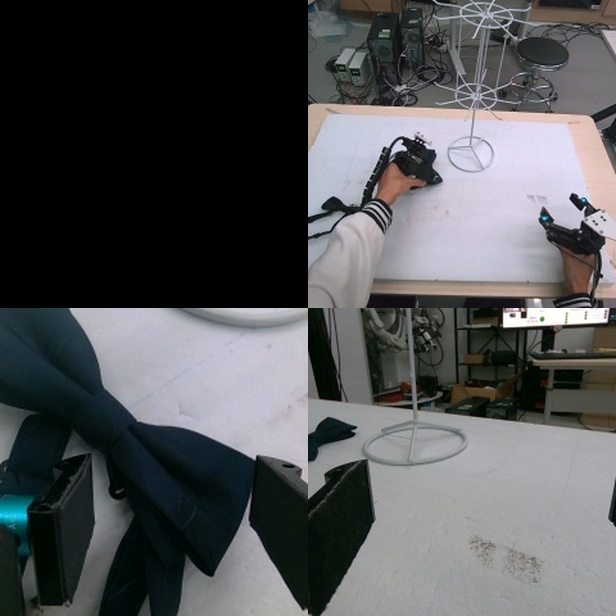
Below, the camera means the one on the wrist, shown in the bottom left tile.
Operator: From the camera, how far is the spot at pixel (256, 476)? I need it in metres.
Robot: 0.102 metres
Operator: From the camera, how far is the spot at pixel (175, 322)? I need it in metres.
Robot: 0.141 metres
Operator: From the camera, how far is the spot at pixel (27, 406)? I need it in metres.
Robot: 0.109 metres
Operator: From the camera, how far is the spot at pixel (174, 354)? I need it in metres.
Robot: 0.137 metres
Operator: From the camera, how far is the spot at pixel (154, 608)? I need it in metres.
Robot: 0.105 metres
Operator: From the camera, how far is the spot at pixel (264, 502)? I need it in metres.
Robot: 0.093 metres
